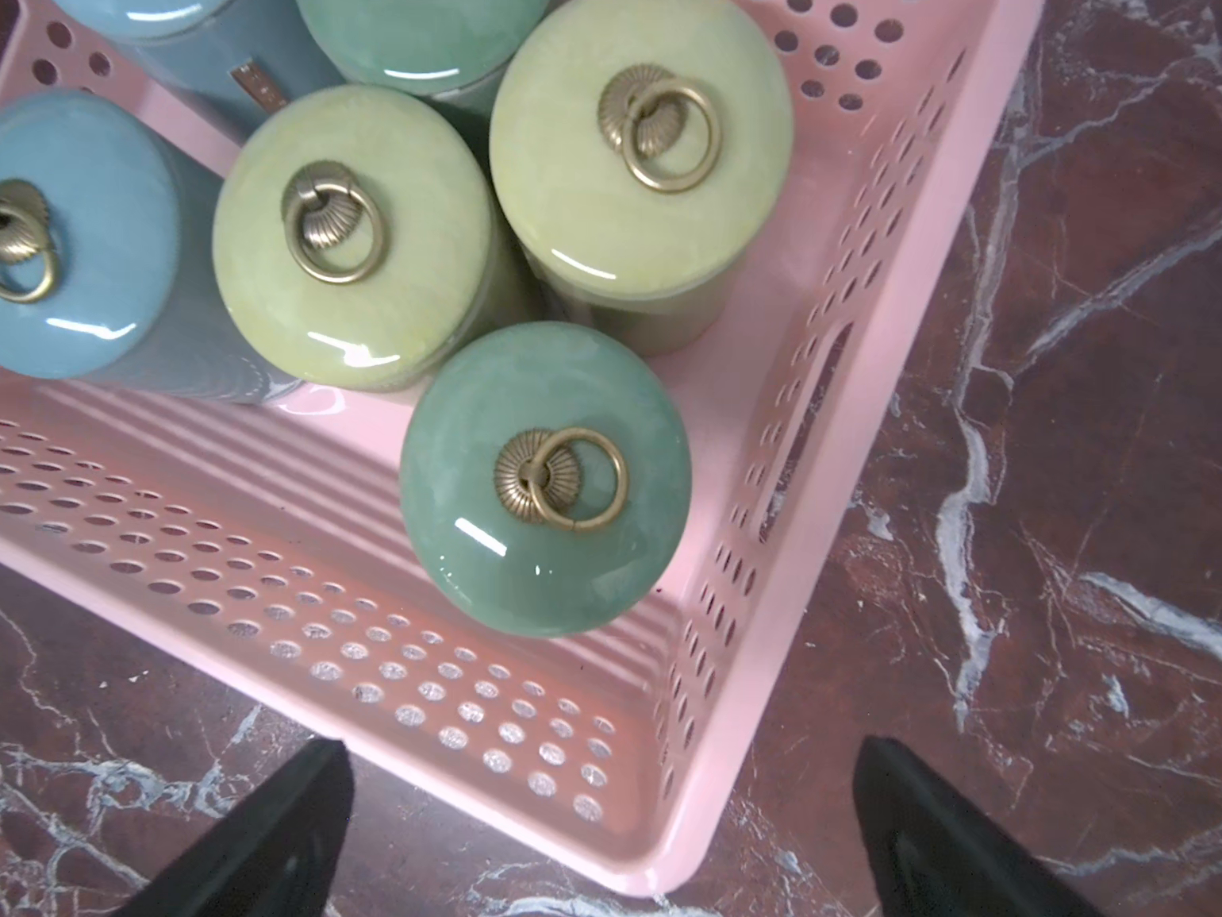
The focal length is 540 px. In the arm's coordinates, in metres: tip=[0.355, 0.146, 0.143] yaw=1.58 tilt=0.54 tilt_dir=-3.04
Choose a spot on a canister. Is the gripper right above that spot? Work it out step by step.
Canister: pixel (641, 121)
Where the gripper would land: (618, 614)
Offset right in the image ≈ 0.007 m
Offset up in the image ≈ 0.129 m
Image right, in the arm's axes = (cos(yaw), sin(yaw)) = (cos(1.58), sin(1.58)) = (-0.009, 1.000)
Image up, in the arm's axes = (-sin(yaw), cos(yaw)) = (-1.000, -0.009)
Move = offset right × image right + offset up × image up = 0.007 × (-0.009, 1.000) + 0.129 × (-1.000, -0.009) = (-0.129, 0.006) m
Target = tip + move = (0.355, 0.146) + (-0.129, 0.006) = (0.226, 0.152) m
Length of the move = √((-0.129)² + 0.006²) = 0.129 m
Lined up (within 0.02 m)? 0.129 ≥ 0.02, so no
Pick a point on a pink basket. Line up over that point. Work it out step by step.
Pink basket: pixel (213, 522)
Where the gripper would land: (618, 614)
Offset right in the image ≈ -0.170 m
Offset up in the image ≈ 0.035 m
Image right, in the arm's axes = (cos(yaw), sin(yaw)) = (cos(1.58), sin(1.58)) = (-0.009, 1.000)
Image up, in the arm's axes = (-sin(yaw), cos(yaw)) = (-1.000, -0.009)
Move = offset right × image right + offset up × image up = -0.170 × (-0.009, 1.000) + 0.035 × (-1.000, -0.009) = (-0.033, -0.170) m
Target = tip + move = (0.355, 0.146) + (-0.033, -0.170) = (0.322, -0.024) m
Length of the move = √((-0.033)² + (-0.170)²) = 0.173 m
Lined up to begin with (within 0.02 m)? 0.173 ≥ 0.02, so no
